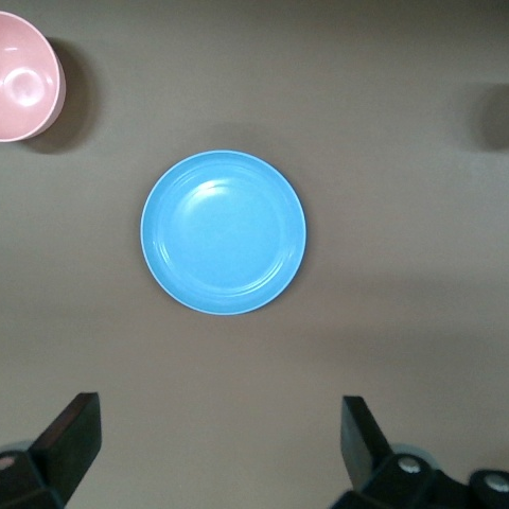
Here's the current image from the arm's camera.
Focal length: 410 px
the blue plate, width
Around 19.8 centimeters
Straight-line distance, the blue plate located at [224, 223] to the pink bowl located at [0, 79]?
Around 31.4 centimeters
